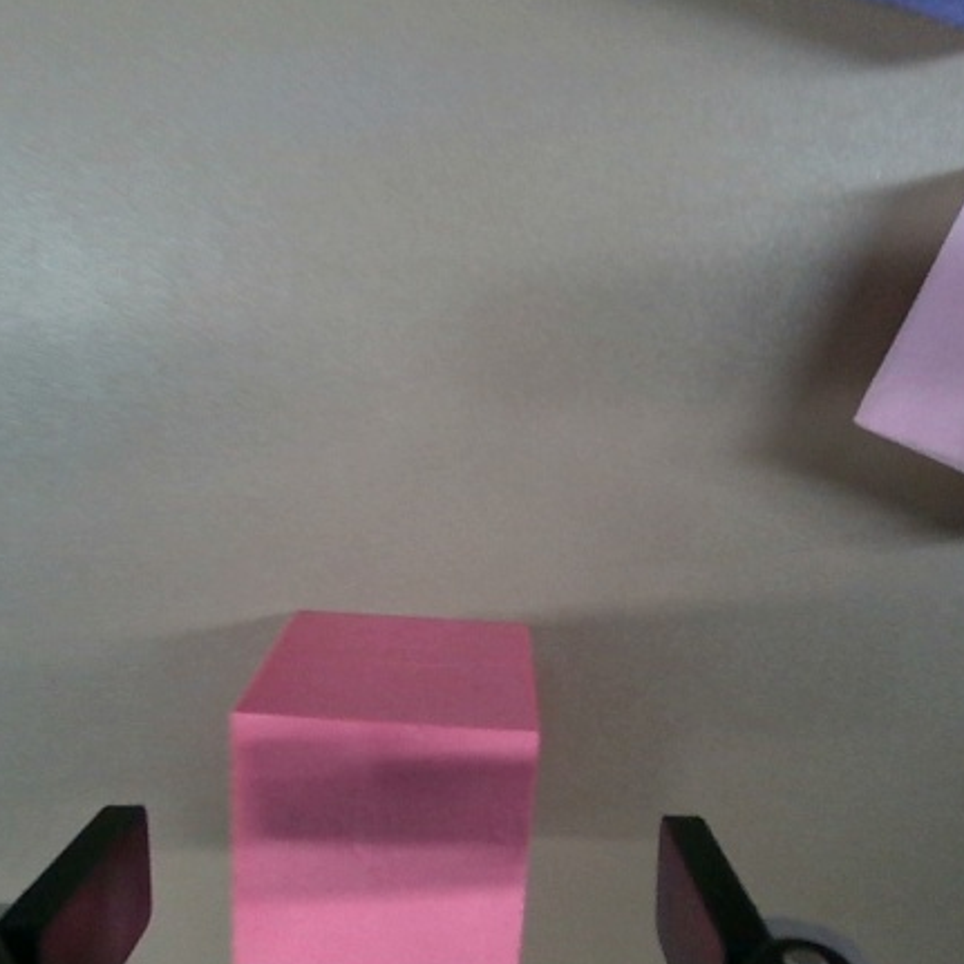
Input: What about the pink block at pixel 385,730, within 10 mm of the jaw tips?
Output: No
